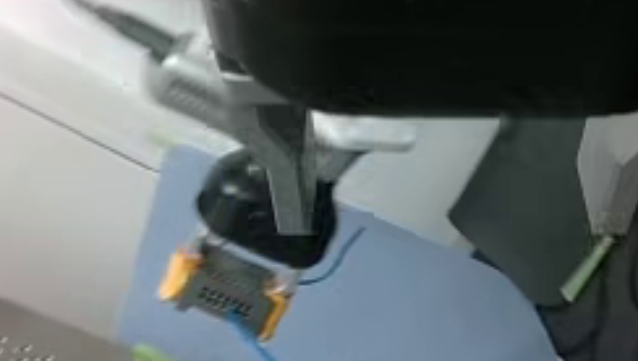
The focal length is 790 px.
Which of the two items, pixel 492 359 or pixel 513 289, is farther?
pixel 513 289

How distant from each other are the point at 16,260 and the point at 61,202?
104mm

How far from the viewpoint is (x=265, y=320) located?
1.392 ft

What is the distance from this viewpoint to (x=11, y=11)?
4.374 feet

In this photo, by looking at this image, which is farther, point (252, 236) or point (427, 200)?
point (427, 200)

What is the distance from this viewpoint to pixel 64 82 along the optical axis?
1270mm

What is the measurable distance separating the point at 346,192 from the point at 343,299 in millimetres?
402

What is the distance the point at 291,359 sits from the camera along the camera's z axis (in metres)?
0.938

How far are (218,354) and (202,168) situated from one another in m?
0.391

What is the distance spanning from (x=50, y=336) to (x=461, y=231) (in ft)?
2.967

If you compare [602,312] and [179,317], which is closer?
[179,317]

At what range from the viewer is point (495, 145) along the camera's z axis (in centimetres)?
147.2

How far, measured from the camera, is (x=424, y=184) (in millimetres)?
1477

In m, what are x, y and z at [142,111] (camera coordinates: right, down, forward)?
(-0.289, -0.114, 1.344)

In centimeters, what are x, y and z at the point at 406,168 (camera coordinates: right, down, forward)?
(16.2, -2.2, 146.1)

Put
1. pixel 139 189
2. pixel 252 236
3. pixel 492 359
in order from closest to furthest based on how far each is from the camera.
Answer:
pixel 252 236
pixel 492 359
pixel 139 189

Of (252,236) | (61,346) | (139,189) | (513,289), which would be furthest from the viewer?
(513,289)

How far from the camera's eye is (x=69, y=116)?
116.1 cm

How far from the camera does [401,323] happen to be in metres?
1.088

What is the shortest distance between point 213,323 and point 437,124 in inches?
26.55

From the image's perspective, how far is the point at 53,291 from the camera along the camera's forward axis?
1.207 meters

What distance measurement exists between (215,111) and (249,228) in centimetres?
10.8

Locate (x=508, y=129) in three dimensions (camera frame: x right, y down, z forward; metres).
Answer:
(0.353, -0.095, 1.454)
